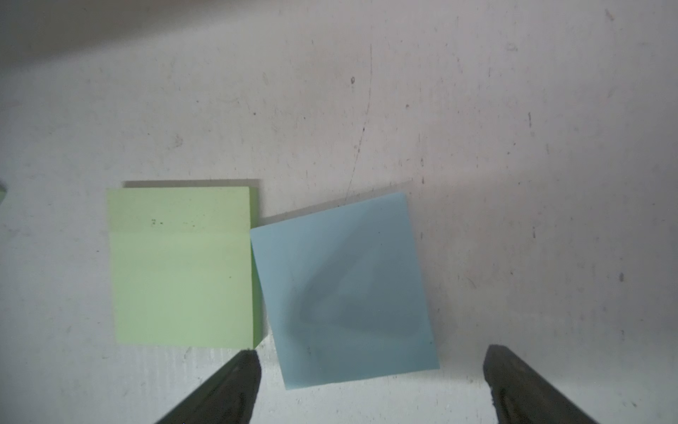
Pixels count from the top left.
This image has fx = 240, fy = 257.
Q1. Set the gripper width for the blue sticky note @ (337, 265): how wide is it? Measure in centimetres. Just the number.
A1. 7.5

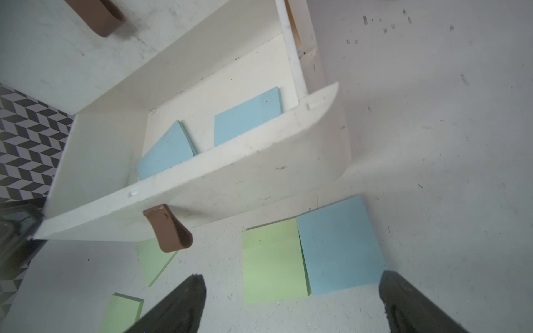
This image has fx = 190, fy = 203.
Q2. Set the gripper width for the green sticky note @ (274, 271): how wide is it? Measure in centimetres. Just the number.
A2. 7.2

